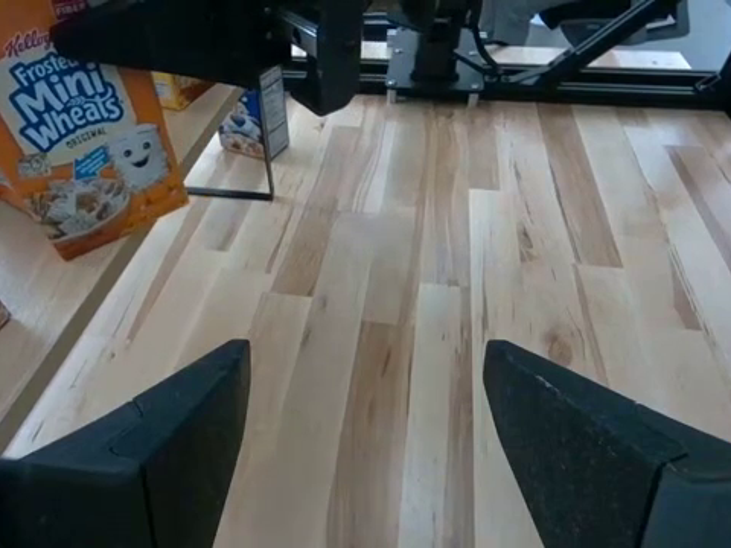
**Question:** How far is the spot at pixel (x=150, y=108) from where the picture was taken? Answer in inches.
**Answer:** 8.8in

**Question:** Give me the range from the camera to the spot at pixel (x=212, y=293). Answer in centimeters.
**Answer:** 42.2cm

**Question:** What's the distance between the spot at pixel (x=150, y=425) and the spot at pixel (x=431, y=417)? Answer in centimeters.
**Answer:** 30.1cm

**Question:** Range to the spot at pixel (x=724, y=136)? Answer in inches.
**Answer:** 24.1in

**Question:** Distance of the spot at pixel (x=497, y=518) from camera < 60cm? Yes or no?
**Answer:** Yes

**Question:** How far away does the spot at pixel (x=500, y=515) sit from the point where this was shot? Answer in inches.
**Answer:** 11.8in

